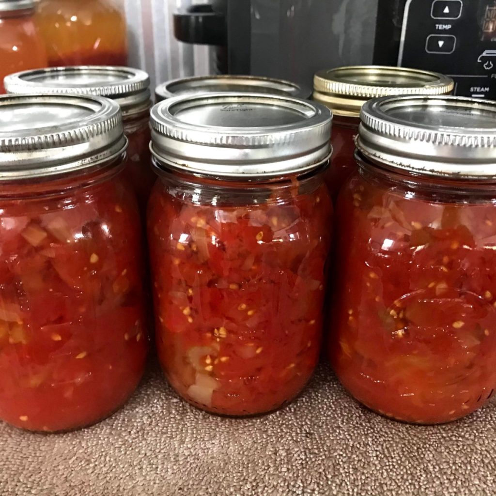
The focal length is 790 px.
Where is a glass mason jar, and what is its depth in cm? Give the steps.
Pixel: (240, 247)
Edge pixels: (237, 413), (242, 93)
Apparent size = √((242 - 237)² + (413 - 93)²) = 320 px
Real size ≈ 14.0 cm
Depth = focal length × real size / apparent size = 790 × 14.0 / 320 = 34.6 cm
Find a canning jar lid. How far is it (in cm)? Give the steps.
Pixel: (240, 134)
Edge pixels: (152, 132), (329, 137)
Apparent size = √((329 - 152)² + (137 - 132)²) = 177 px
Real size ≈ 7.3 cm
Depth = focal length × real size / apparent size = 790 × 7.3 / 177 = 32.6 cm
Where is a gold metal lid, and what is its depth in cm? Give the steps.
Pixel: (373, 85)
Edge pixels: (313, 90), (452, 80)
Apparent size = √((452 - 313)² + (90 - 80)²) = 139 px
Real size ≈ 6.8 cm
Depth = focal length × real size / apparent size = 790 × 6.8 / 139 = 38.6 cm
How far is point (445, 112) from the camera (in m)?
0.36
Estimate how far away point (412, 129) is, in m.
0.32
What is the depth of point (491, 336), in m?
0.35
